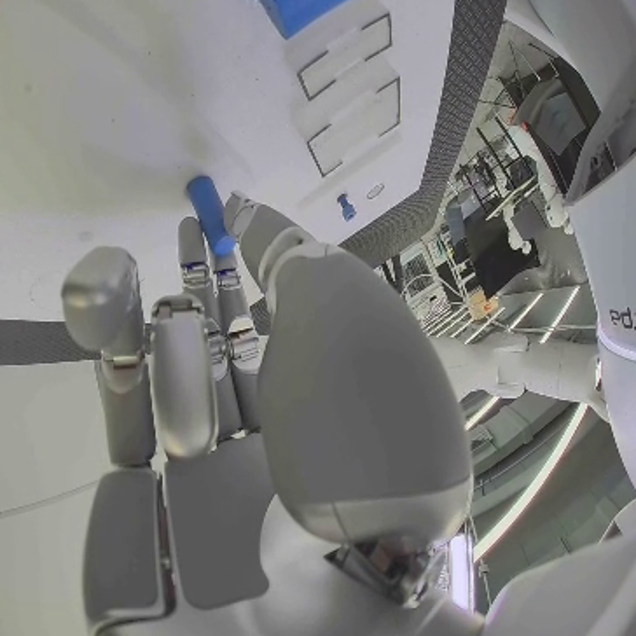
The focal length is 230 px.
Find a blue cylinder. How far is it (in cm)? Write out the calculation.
Location: (201, 191)
Edge pixels: (197, 179), (226, 254)
Size in the image = √((226 - 197)² + (254 - 179)²) = 80 px
Physical size ≈ 4.3 cm
Distance = focal length × physical size / size in the image = 230 × 4.3 / 80 = 12.4 cm
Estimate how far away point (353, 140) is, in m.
0.148
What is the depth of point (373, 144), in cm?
18.0
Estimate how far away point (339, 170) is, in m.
0.192
